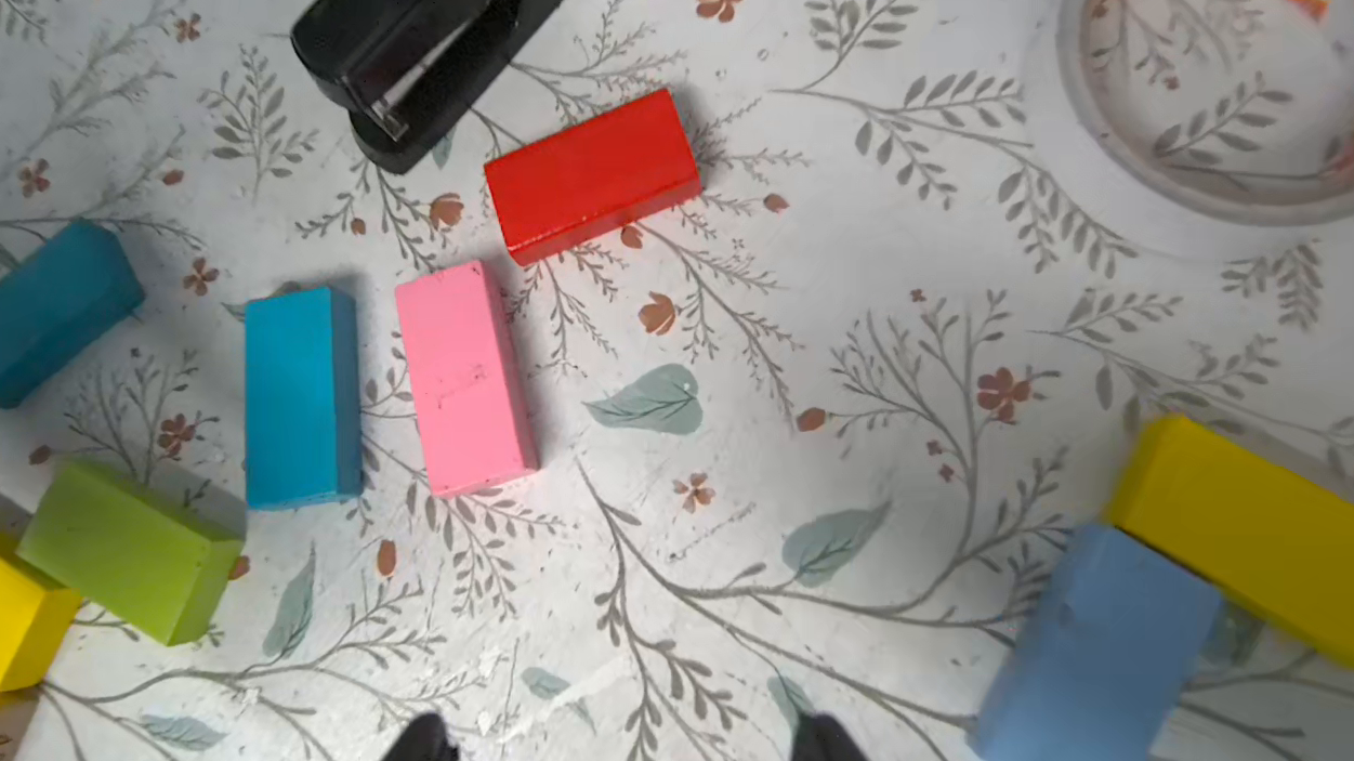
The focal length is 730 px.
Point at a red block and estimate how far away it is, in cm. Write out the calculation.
Position in the image: (606, 171)
Edges: (497, 217), (686, 140)
Size in the image = √((686 − 497)² + (217 − 140)²) = 204 px
True size ≈ 6.0 cm
Depth = focal length × true size / size in the image = 730 × 6.0 / 204 = 21.5 cm
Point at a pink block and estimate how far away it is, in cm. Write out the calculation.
Position in the image: (469, 410)
Edges: (440, 271), (486, 486)
Size in the image = √((486 − 440)² + (486 − 271)²) = 220 px
True size ≈ 6.1 cm
Depth = focal length × true size / size in the image = 730 × 6.1 / 220 = 20.2 cm
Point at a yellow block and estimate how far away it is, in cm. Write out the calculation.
Position in the image: (1313, 563)
Edges: (1245, 608), (1311, 482)
Size in the image = √((1311 − 1245)² + (608 − 482)²) = 142 px
True size ≈ 3.2 cm
Depth = focal length × true size / size in the image = 730 × 3.2 / 142 = 16.5 cm
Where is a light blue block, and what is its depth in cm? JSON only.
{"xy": [1089, 685], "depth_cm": 16.8}
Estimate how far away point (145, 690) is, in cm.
21.9
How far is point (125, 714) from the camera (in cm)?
21.8
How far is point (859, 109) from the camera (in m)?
0.221
